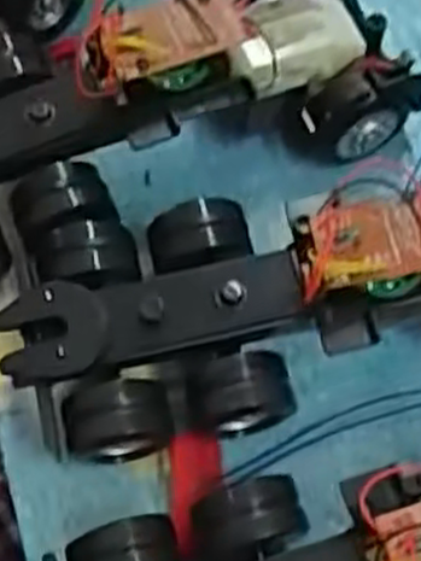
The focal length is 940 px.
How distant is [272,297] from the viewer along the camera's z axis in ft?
0.936

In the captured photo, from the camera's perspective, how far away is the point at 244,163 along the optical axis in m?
0.344

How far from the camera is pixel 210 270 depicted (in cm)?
28.8

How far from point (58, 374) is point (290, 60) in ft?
0.433

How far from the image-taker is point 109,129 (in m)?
0.312

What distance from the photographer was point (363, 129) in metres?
0.328

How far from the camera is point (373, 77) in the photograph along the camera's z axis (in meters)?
0.317

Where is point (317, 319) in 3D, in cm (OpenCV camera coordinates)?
(3.2, 1.2, 28.6)

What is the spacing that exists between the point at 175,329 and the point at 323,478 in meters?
0.070

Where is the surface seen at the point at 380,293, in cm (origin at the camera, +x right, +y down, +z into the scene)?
(5.0, 0.4, 28.0)

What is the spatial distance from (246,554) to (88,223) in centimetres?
11.2

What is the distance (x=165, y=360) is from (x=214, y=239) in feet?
0.136

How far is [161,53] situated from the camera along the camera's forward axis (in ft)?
0.972

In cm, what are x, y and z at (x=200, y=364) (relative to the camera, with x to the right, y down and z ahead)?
(-0.3, 2.5, 27.8)

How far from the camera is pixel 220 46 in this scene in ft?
0.994

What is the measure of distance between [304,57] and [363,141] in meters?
0.035

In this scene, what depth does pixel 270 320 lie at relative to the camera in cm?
28.3

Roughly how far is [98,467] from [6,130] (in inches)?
4.42
